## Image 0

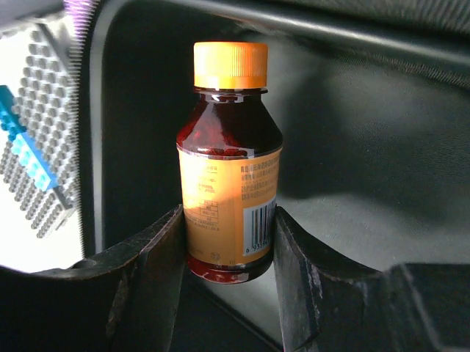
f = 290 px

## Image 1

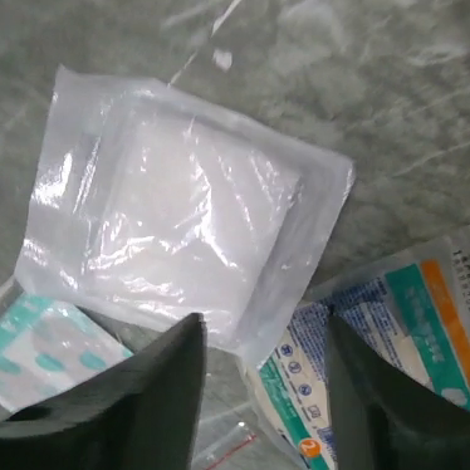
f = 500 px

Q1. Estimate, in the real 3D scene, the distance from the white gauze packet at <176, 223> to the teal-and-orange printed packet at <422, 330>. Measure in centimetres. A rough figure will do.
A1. 11cm.

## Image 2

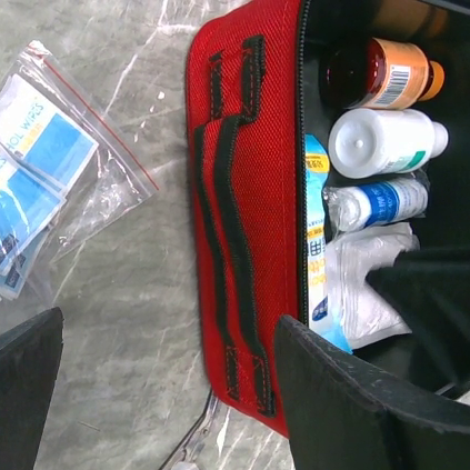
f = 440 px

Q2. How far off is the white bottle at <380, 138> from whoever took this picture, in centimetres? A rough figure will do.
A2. 28cm.

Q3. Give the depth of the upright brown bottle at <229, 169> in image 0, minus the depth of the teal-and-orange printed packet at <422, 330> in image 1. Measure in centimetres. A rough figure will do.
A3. -10cm.

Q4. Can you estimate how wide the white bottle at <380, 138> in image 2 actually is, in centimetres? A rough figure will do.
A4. 4cm.

